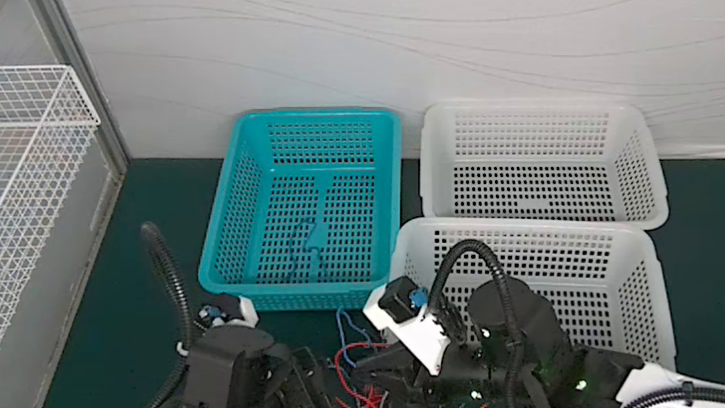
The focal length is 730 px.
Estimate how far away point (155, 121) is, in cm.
119.8
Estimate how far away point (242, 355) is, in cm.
58.9
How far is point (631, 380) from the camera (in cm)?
60.1
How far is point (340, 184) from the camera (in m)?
1.207
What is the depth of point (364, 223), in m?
1.157
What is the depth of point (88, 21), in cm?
106.5
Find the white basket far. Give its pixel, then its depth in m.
(585, 163), 1.233 m
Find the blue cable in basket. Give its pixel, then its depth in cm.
(330, 238), 113.4 cm
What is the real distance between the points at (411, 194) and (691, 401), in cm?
59.0
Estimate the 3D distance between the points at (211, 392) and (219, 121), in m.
0.704
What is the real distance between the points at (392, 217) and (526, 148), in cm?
31.4
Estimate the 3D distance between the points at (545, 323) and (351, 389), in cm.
30.3
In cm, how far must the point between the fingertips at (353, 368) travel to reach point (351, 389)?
8.0
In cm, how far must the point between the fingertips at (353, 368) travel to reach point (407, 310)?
13.5
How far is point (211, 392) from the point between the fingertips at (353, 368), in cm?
19.6
